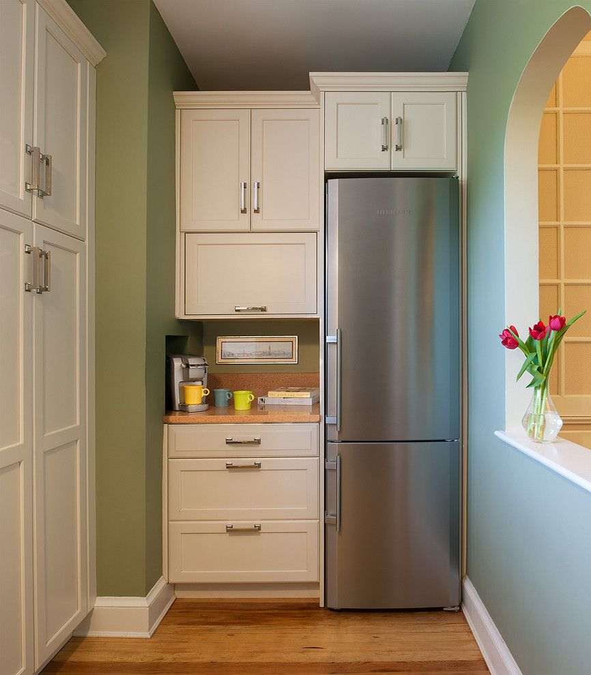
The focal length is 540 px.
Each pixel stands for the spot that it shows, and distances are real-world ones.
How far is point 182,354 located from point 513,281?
179cm

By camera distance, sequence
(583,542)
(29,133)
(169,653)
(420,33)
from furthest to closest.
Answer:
1. (420,33)
2. (169,653)
3. (29,133)
4. (583,542)

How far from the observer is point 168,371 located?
273cm

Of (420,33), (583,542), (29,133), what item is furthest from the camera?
(420,33)

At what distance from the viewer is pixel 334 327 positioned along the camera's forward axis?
97.0 inches

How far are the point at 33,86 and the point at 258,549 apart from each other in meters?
2.13

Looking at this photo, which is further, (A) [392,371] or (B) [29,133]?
(A) [392,371]

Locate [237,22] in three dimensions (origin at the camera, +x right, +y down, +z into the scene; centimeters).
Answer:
(-27, -149, 255)

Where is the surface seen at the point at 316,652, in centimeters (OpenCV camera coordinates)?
(9, 128, 219)

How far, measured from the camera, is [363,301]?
2445 mm

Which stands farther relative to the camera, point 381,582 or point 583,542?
point 381,582

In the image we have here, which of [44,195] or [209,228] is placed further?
[209,228]

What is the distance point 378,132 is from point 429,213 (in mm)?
495

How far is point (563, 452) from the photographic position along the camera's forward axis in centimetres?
158

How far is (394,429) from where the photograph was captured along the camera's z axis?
8.01ft

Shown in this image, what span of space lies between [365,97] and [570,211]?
109 centimetres

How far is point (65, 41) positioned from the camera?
202 centimetres

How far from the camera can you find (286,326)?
127 inches

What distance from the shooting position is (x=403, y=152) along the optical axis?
2594 mm

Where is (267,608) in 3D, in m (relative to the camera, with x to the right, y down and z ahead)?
(-0.13, 1.28, 2.55)

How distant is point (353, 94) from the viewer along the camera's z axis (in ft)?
8.47

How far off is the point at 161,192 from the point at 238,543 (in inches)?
67.1

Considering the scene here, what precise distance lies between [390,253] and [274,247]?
0.64 m
